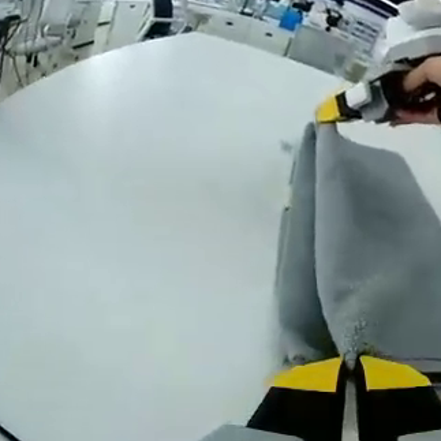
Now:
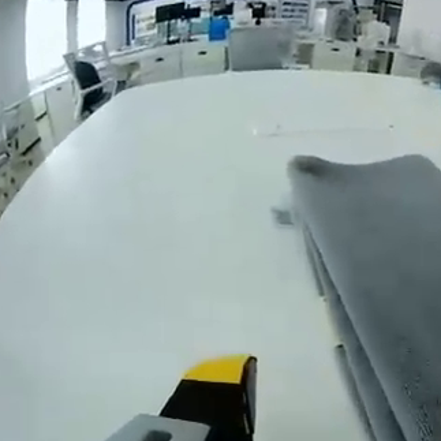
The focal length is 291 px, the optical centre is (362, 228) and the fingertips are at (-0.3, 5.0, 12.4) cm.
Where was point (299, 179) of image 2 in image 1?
[309, 140]
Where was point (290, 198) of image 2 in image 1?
[296, 157]
